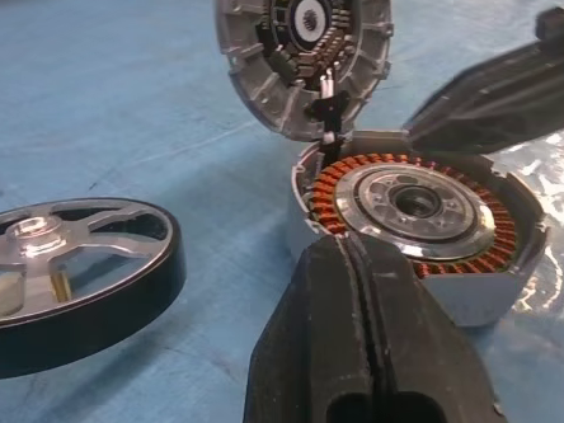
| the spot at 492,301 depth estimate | 6.3 inches |
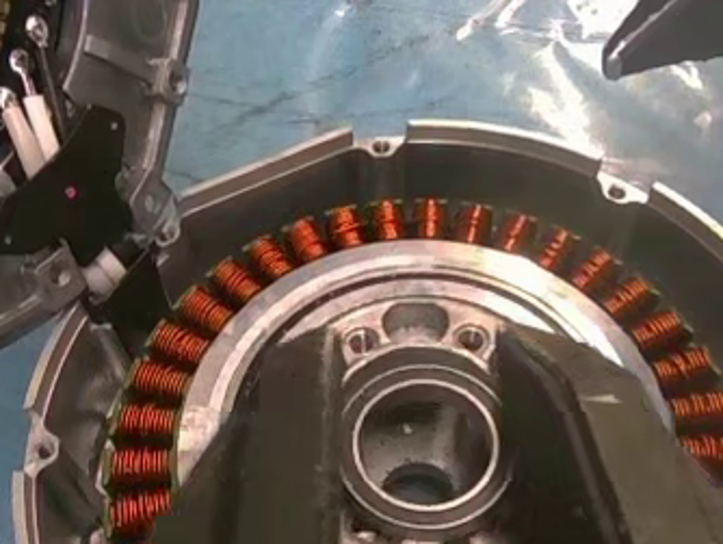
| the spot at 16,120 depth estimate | 3.9 inches |
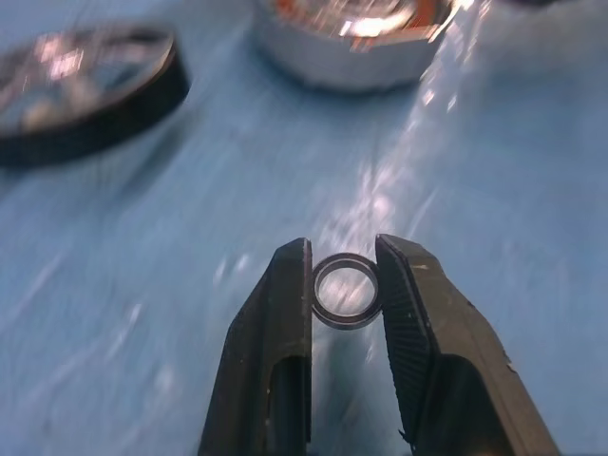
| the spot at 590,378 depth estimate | 4.8 inches |
